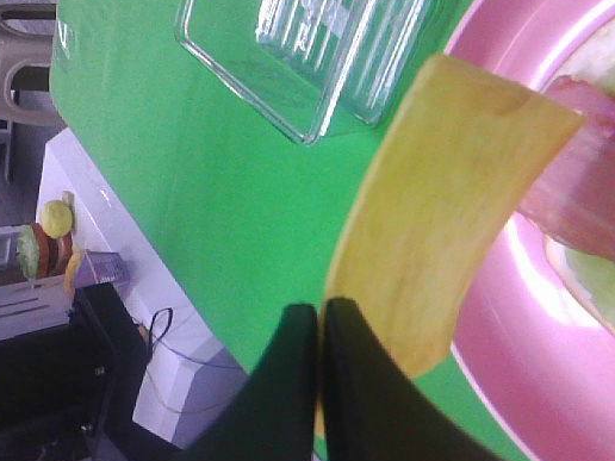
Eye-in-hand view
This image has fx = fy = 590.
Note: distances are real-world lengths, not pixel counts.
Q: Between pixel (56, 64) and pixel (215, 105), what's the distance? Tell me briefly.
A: 30.0 centimeters
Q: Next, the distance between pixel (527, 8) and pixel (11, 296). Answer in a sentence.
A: My estimate is 117.2 centimeters.
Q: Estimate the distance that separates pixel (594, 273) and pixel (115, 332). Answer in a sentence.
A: It's about 39.6 centimeters.
